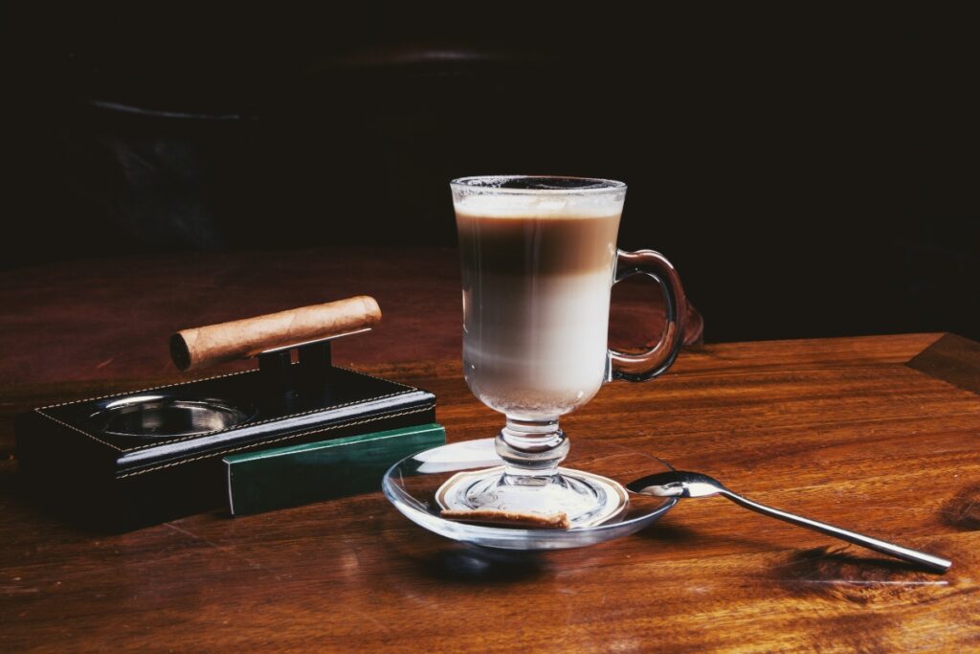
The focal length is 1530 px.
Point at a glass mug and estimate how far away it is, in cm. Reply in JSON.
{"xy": [546, 328], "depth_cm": 66.7}
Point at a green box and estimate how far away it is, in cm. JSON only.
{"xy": [322, 467], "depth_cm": 67.4}
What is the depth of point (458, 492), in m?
0.666
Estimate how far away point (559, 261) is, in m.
0.662
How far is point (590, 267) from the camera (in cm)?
67.4
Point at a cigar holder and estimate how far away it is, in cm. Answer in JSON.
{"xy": [198, 433], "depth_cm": 67.4}
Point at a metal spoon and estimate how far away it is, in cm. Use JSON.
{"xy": [715, 487], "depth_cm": 65.8}
